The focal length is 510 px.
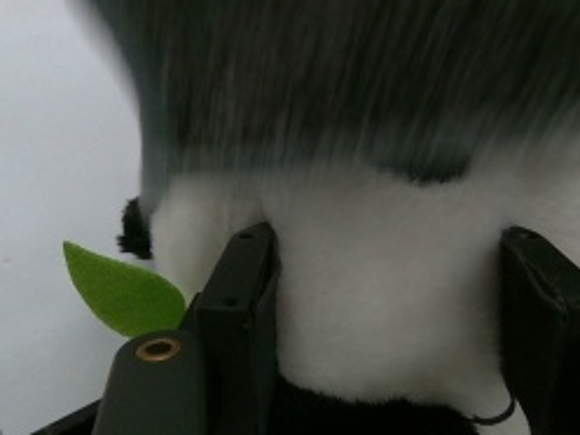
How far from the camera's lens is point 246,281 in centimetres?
7.7

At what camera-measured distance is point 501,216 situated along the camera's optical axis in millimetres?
87

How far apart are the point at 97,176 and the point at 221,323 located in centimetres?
15.6

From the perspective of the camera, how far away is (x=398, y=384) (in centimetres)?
8.8

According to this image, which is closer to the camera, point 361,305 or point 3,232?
point 361,305

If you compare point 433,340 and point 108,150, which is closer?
point 433,340

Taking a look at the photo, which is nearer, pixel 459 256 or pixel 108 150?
pixel 459 256

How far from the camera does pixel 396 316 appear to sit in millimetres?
86

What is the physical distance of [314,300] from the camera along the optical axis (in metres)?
0.088

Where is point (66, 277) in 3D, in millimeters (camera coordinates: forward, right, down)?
(178, -74, 20)

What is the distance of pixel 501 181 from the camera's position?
0.287 feet

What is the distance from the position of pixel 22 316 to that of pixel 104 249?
0.035m

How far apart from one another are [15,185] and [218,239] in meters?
0.125

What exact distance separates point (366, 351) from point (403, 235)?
0.070ft

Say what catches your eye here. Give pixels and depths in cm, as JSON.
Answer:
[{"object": "green felt leaf", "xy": [118, 291], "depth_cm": 12.9}]

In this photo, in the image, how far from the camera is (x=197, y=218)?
0.361 ft

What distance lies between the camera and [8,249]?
179mm

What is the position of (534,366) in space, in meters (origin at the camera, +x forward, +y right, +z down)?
(0.072, 0.037, 0.022)
